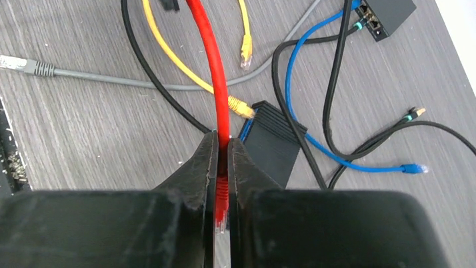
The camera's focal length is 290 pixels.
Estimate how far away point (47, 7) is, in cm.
27.5
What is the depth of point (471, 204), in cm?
47.6
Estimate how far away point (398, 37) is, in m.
0.484
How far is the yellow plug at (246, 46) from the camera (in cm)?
36.2
